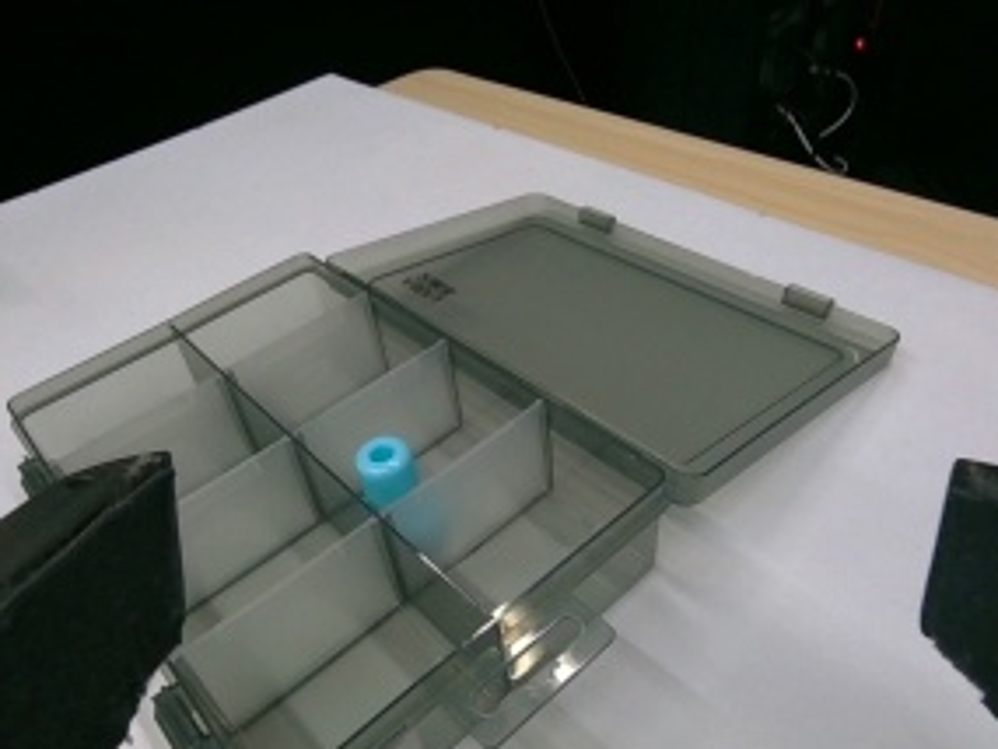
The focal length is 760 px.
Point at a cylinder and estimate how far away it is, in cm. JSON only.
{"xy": [383, 470], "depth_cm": 22.9}
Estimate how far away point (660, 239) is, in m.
0.359
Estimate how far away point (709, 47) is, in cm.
129.8
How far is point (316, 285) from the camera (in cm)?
32.5
